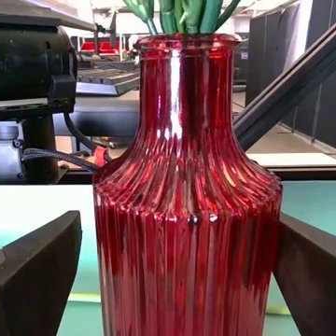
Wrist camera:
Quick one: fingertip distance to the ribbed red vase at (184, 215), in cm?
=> 3.5
